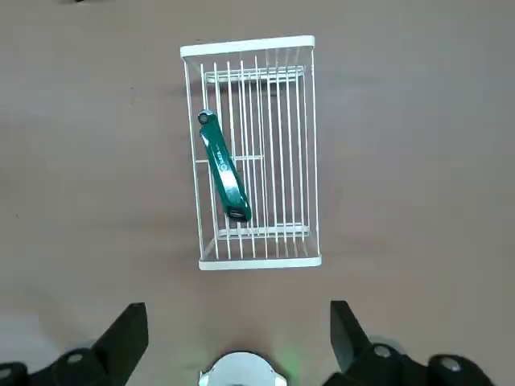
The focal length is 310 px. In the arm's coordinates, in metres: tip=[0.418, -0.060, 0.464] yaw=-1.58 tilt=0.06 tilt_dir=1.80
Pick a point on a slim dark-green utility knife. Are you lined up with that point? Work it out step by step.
Slim dark-green utility knife: pixel (229, 186)
Where the gripper would land: (268, 192)
Error right in the picture ≈ -0.047 m
Error up in the picture ≈ 0.029 m
Picture right, in the arm's axes = (cos(yaw), sin(yaw)) = (cos(-1.58), sin(-1.58)) = (-0.009, -1.000)
Picture up, in the arm's axes = (-sin(yaw), cos(yaw)) = (1.000, -0.009)
Move = error right × picture right + error up × picture up = -0.047 × (-0.009, -1.000) + 0.029 × (1.000, -0.009) = (0.029, 0.047) m
Target = tip + move = (0.418, -0.060) + (0.029, 0.047) = (0.447, -0.013) m
Distance to move = √(0.029² + 0.047²) = 0.055 m
Lined up (within 0.02 m)? 0.055 ≥ 0.02, so no
